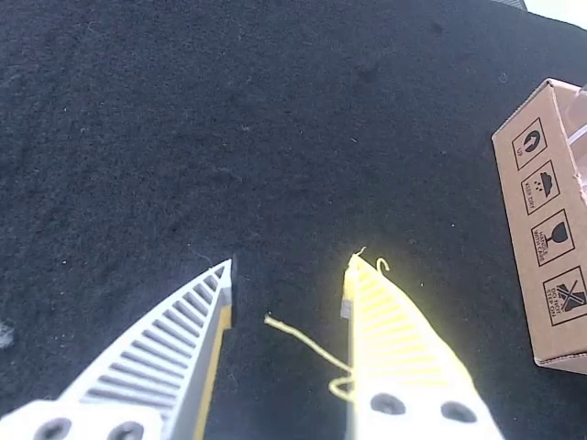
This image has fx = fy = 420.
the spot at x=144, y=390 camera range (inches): 3.3
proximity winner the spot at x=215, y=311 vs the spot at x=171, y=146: spot at x=215, y=311
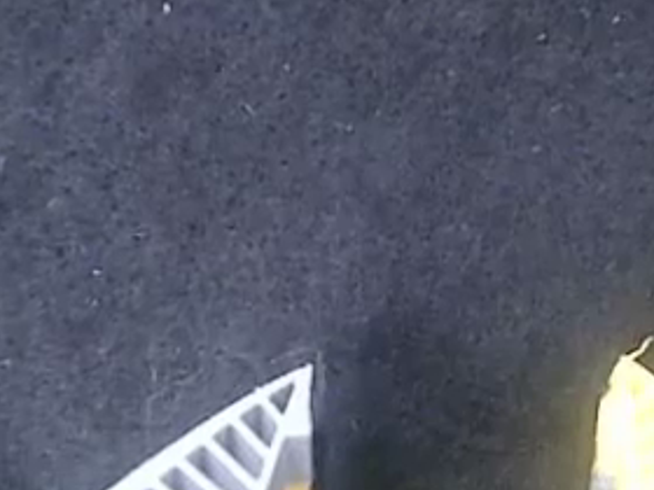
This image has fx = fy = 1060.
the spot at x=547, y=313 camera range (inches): 5.5
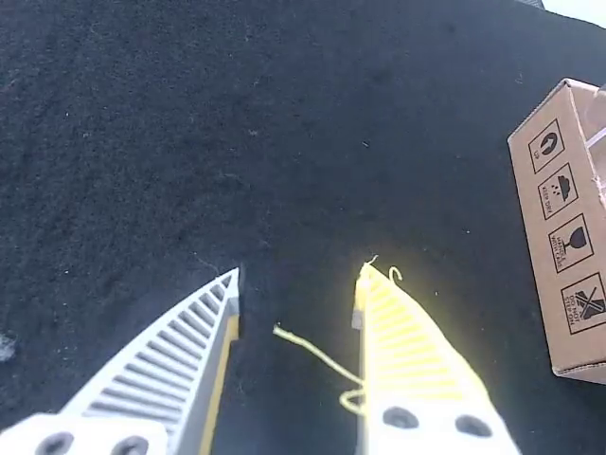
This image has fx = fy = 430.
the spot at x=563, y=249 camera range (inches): 8.7
